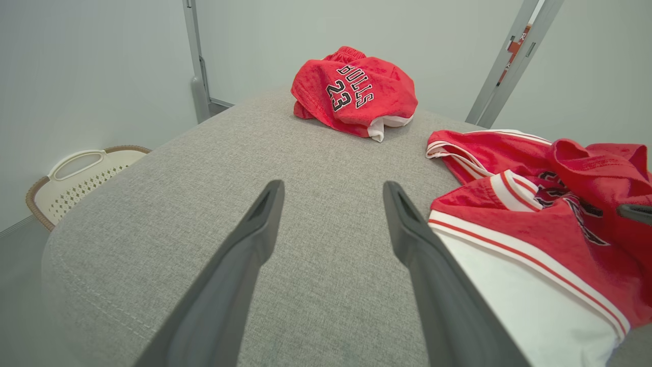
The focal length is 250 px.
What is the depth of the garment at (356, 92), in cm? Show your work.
True size ≈ 16.8 cm
Opposite edges: (297, 73), (413, 112)
Size in pixels = sqrt((413 - 297)^2 + (112 - 73)^2) = 122 px
Distance = focal length * true size / size in pixels = 250 * 16.8 / 122 = 34.4 cm
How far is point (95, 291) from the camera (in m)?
0.179
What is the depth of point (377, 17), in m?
0.681
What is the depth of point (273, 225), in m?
0.089
